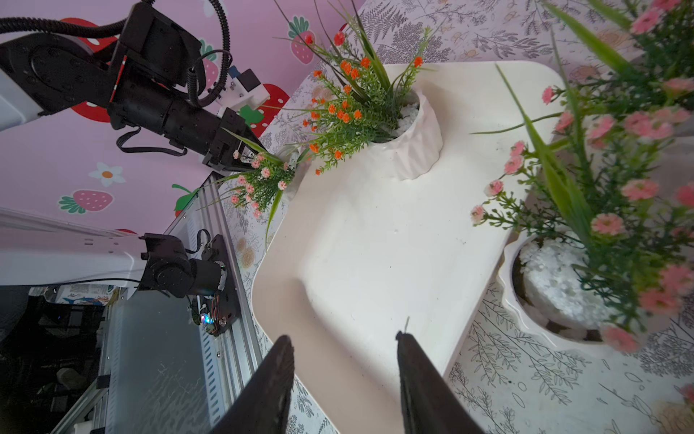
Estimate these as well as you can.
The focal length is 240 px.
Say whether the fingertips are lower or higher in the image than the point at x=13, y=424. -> The fingertips are higher in the image.
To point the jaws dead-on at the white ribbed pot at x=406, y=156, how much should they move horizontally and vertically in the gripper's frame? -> 74 millimetres to the right and 14 millimetres up should do it.
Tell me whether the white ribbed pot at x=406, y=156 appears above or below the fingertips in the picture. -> In the picture, the white ribbed pot at x=406, y=156 is above the fingertips.
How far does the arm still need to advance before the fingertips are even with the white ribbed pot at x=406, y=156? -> 230 millimetres from the fingertips.
